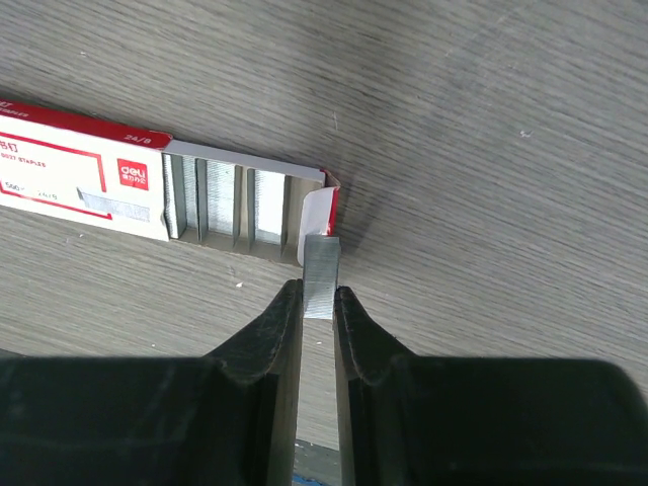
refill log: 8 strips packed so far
So how far is point (178, 58) from point (547, 52), in m? Format: JSON
=> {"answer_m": 0.102}
Which is nearer to the camera, would you say: point (249, 113) or point (547, 52)? Format: JSON
=> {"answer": "point (547, 52)"}
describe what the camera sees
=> Two dark gripper fingers hold a silver strip of staples next to an open red and white Deli box on a grey wood-grain surface.
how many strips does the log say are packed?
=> The log says 8 strips are packed so far.
The staple box at (90, 187) is how far from the staples at (322, 261), in m? Format: JSON
=> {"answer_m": 0.084}
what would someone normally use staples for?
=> fastening sheets of paper together
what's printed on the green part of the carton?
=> no green, it's red and white
